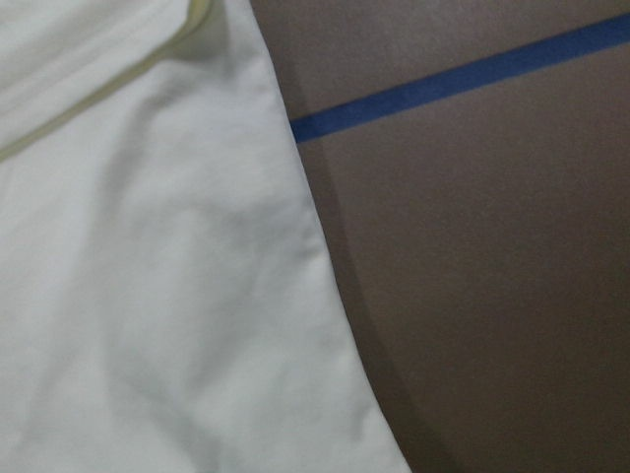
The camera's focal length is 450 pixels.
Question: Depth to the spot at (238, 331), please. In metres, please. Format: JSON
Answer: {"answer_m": 0.173}

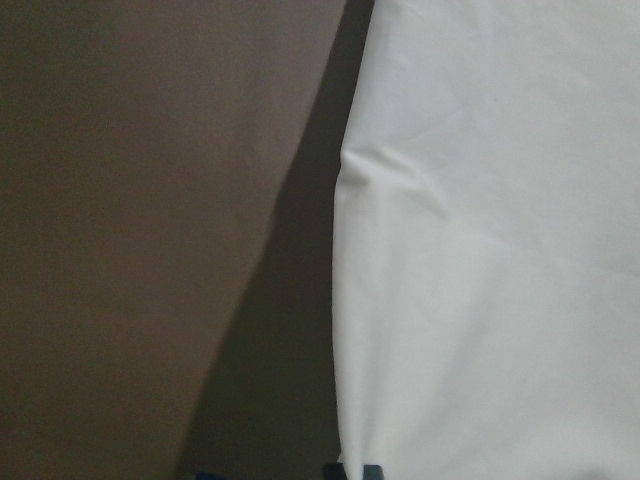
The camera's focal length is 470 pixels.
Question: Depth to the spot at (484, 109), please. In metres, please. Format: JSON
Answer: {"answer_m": 0.227}

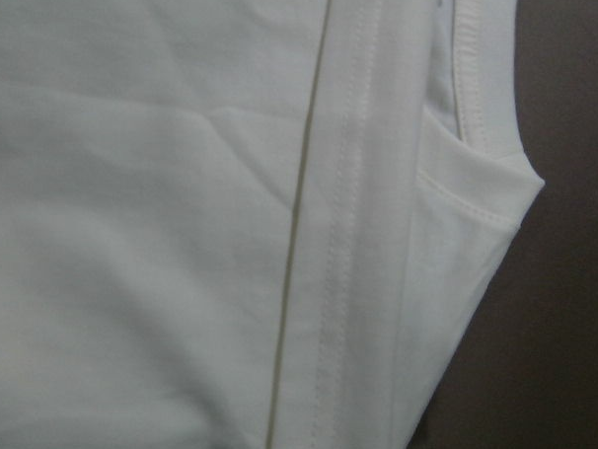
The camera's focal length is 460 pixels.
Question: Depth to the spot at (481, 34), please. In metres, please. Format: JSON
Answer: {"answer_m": 0.187}

